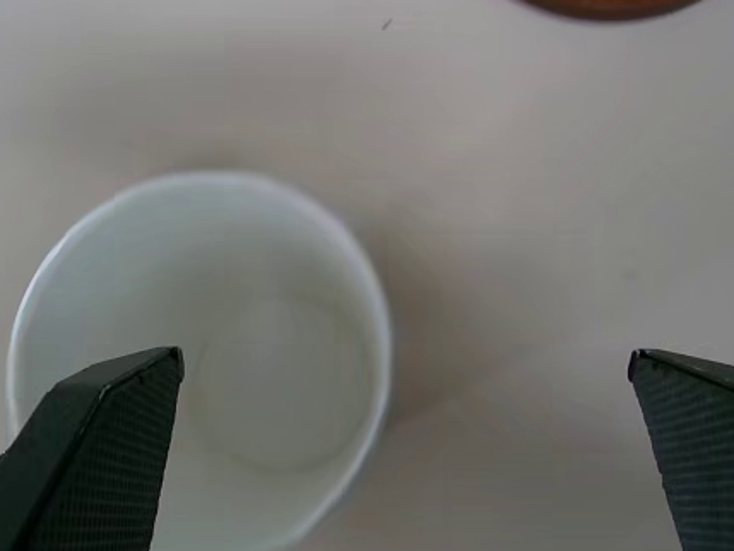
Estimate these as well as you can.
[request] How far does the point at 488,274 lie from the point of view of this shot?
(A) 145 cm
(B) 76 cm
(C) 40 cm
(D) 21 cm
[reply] D
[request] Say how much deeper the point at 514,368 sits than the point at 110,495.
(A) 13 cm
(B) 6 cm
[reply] A
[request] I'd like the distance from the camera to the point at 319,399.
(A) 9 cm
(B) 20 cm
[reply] B
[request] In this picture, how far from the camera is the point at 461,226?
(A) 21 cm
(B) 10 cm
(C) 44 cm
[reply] A
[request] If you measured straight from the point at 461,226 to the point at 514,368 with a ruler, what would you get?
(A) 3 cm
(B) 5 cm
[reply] B
